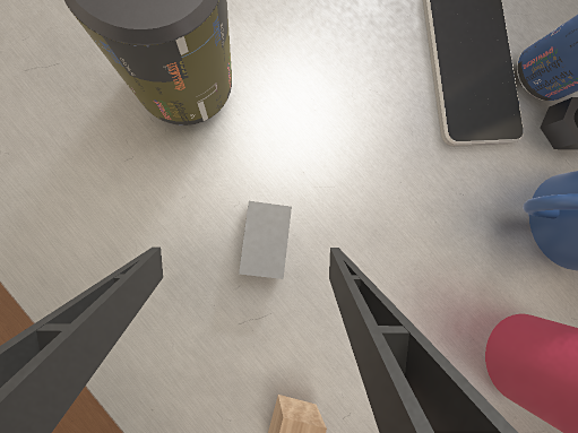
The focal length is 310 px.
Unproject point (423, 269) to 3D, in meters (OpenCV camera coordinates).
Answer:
(0.106, 0.041, 0.255)

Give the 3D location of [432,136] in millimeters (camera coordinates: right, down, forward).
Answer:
(120, -68, 263)

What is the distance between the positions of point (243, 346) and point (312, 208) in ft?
0.37

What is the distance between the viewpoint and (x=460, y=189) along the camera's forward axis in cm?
26.4

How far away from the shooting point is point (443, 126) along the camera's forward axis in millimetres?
258

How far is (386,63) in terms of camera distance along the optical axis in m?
0.26

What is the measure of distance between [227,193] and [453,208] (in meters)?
0.18

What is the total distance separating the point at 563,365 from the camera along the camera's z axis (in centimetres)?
20.3

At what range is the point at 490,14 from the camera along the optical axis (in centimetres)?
26.9

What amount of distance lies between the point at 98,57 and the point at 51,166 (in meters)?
0.09

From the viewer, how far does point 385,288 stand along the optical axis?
24.9 cm

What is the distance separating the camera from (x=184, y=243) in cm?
22.9

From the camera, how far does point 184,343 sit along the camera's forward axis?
225 millimetres

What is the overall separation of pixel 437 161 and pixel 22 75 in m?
0.33

